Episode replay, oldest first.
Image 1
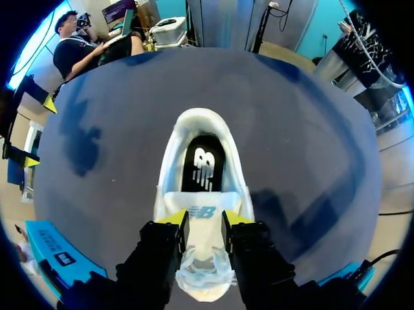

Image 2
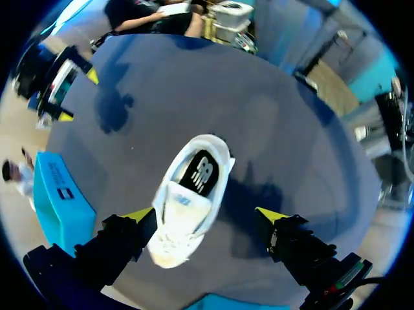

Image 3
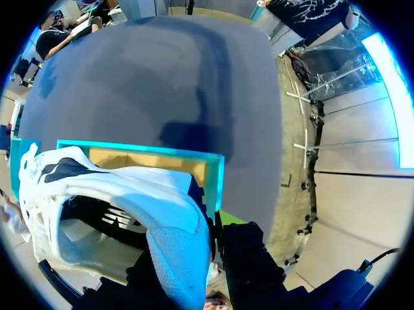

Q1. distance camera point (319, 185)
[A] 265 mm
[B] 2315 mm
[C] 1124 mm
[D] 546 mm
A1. C

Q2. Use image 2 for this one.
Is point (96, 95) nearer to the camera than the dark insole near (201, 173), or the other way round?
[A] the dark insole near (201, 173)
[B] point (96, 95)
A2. A

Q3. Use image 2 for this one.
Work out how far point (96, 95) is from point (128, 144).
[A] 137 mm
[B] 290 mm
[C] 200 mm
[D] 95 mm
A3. B

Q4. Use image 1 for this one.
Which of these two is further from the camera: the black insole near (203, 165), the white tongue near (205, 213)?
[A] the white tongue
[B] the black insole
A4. B

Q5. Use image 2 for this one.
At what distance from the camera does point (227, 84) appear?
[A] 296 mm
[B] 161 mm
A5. A

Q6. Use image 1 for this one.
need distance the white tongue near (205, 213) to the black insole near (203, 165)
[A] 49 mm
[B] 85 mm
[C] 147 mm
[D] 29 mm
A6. B

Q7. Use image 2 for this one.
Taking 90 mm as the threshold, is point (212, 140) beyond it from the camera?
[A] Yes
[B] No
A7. A

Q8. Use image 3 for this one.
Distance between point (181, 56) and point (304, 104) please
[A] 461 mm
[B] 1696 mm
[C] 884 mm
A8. B

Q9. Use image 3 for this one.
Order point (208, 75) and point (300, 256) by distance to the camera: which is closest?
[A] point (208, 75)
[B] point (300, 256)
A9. A

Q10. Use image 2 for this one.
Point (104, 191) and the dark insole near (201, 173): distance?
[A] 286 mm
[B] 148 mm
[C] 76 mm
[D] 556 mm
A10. A

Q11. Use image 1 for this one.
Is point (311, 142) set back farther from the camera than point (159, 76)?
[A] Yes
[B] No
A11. B

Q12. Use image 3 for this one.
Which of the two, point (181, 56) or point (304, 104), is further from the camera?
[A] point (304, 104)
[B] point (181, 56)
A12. A

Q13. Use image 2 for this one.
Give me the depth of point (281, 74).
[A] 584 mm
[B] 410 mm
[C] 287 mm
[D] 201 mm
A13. C

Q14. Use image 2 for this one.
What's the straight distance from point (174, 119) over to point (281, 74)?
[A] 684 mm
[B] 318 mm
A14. B

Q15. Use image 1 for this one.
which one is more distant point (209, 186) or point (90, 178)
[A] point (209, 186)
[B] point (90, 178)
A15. B

